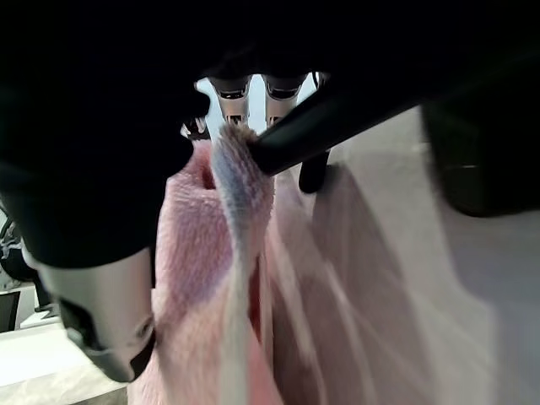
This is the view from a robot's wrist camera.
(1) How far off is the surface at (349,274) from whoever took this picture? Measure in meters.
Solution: 0.152 meters.
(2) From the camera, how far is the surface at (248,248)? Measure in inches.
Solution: 4.8 inches.
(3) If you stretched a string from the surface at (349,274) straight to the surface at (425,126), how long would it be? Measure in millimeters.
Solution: 83 millimeters.
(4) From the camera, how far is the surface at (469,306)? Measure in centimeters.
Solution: 10.2 centimeters.
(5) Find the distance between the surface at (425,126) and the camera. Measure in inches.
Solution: 4.6 inches.
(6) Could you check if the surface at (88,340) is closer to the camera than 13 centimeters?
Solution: Yes.
